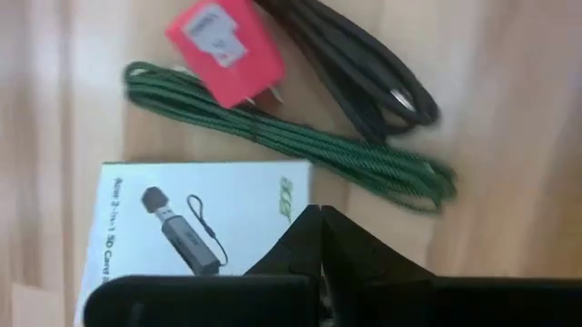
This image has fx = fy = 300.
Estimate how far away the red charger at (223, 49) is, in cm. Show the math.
Physical span: about 3.5 cm
Endpoints: (192, 72), (263, 23)
Apparent span = sqrt((263 - 192)^2 + (72 - 23)^2) = 86 px
Distance from the camera = focal length * physical span / apparent span = 300 * 3.5 / 86 = 12.2 cm
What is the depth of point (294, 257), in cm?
6.6
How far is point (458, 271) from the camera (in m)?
0.154
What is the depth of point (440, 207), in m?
0.146
